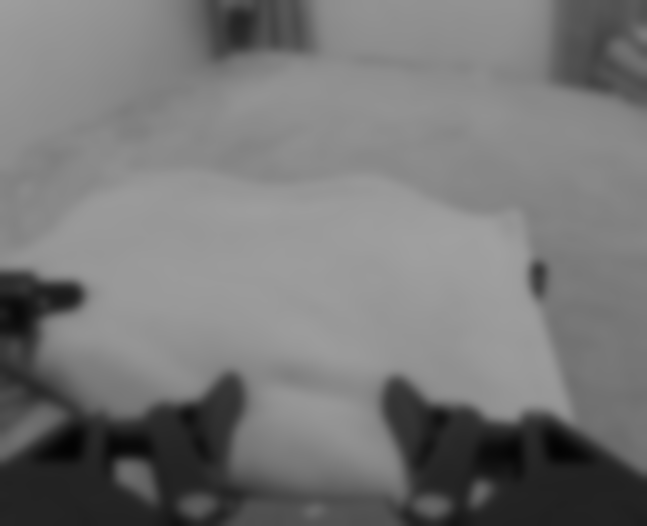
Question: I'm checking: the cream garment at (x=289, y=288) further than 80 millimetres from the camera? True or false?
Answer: true

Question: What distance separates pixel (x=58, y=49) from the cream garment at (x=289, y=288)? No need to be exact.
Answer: approximately 1559 millimetres

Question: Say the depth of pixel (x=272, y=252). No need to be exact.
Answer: approximately 223 millimetres

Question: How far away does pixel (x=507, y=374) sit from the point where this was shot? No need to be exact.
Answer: approximately 131 millimetres

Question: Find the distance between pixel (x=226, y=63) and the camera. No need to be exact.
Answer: approximately 1125 millimetres

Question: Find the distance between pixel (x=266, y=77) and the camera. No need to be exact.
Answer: approximately 889 millimetres

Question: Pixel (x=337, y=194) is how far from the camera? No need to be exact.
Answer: approximately 272 millimetres

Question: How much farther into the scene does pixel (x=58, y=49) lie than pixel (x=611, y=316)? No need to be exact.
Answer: approximately 903 millimetres

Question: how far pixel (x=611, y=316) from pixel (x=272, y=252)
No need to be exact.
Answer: approximately 204 millimetres

